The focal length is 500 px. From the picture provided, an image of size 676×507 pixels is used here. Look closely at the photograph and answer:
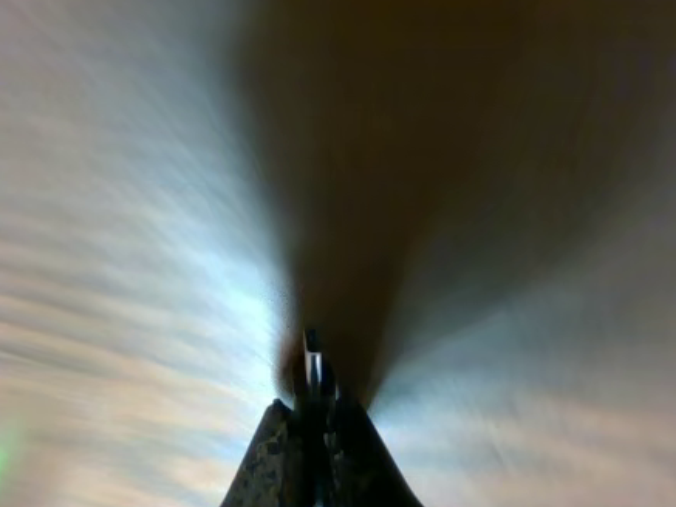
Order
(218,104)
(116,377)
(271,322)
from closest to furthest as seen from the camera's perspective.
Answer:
(218,104) → (271,322) → (116,377)

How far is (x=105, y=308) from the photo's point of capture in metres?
0.092

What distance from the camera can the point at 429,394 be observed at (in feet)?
0.297

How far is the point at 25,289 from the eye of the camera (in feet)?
0.304

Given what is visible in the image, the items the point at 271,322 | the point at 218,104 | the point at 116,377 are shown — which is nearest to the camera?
the point at 218,104

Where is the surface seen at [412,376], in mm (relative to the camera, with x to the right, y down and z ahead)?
(13, 21, 88)

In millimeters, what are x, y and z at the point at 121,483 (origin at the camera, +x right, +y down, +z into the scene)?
(-65, 69, 145)

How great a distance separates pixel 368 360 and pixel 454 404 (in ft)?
0.059

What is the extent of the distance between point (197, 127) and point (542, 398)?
0.069 m

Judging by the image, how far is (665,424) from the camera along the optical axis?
84 millimetres

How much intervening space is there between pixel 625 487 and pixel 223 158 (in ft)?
0.311

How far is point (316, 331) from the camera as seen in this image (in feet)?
0.280

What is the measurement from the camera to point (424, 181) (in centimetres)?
6.4

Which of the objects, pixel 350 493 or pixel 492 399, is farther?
pixel 492 399

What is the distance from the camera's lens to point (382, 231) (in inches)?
2.75

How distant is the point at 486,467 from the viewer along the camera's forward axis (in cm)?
10.2

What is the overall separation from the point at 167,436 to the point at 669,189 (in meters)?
0.113

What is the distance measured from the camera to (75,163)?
0.071 m

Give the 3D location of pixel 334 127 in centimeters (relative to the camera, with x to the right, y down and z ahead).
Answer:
(0.0, -1.5, 6.1)

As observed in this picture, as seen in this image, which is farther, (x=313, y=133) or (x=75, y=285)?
(x=75, y=285)

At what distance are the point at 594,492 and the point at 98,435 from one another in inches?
4.58

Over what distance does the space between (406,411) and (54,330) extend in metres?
0.073
